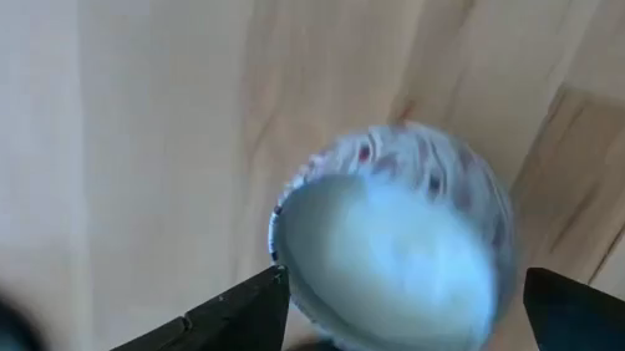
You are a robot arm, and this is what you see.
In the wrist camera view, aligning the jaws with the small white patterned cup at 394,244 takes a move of 0.2 inches left and 0.6 inches up.
